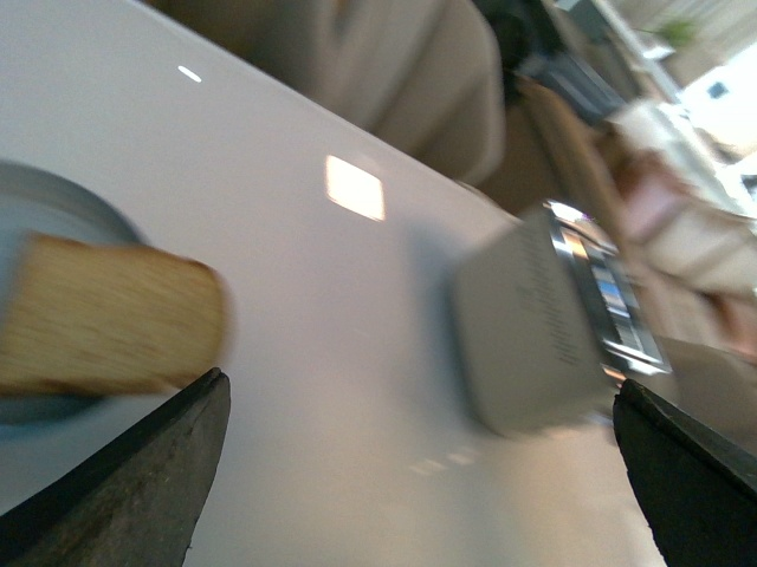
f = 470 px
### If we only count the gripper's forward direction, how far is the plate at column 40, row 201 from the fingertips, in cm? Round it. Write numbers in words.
Twenty-four centimetres.

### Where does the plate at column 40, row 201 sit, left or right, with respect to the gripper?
Left.

